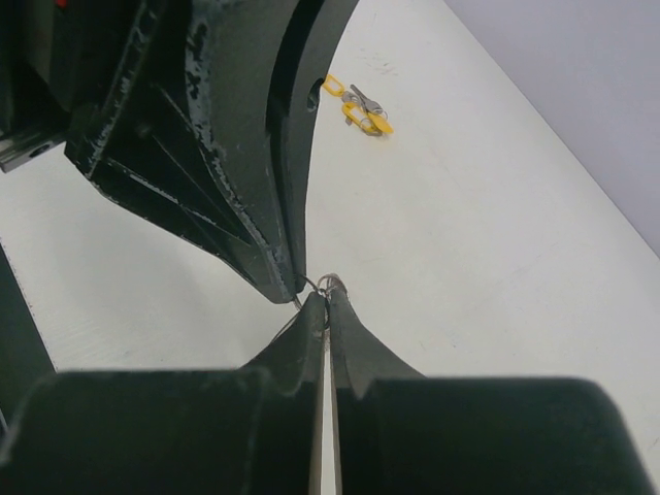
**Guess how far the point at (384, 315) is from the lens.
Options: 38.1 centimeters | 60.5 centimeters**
38.1 centimeters

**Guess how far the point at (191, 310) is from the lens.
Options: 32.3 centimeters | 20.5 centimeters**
32.3 centimeters

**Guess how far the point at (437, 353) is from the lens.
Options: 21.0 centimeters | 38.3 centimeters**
38.3 centimeters

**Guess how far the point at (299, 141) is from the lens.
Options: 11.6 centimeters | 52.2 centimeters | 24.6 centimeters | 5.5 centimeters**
11.6 centimeters

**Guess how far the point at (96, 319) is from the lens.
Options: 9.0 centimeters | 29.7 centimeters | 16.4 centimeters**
29.7 centimeters

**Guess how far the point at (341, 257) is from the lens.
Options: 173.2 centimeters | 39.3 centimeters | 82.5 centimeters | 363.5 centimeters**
39.3 centimeters

